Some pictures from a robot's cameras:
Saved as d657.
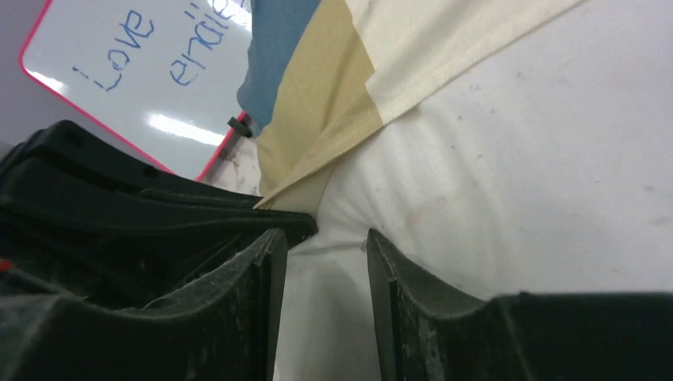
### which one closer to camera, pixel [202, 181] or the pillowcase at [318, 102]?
The pillowcase at [318, 102]

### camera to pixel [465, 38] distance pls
12.3 centimetres

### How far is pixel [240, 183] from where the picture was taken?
47.7 centimetres

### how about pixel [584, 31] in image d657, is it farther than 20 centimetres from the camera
No

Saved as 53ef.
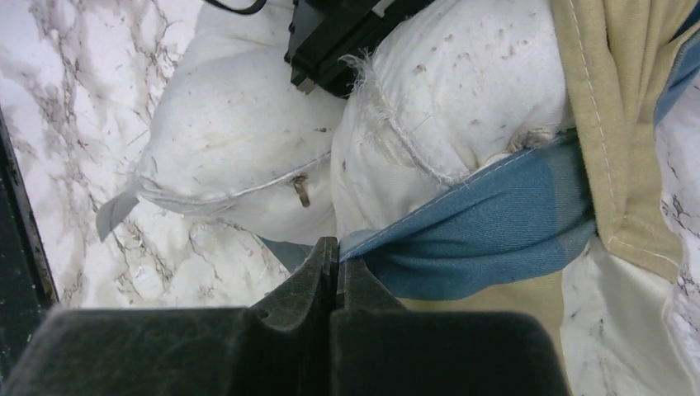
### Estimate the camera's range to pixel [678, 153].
26.4 centimetres

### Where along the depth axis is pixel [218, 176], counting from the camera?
17.7 centimetres

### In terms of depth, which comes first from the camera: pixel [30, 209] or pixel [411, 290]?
Pixel [411, 290]

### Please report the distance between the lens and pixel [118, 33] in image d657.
46.6 centimetres

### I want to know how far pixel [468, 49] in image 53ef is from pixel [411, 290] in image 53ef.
9.6 centimetres

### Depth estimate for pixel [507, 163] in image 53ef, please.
13.9 centimetres

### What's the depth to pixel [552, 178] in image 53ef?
15.1 centimetres

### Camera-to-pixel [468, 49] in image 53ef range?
13.5 centimetres

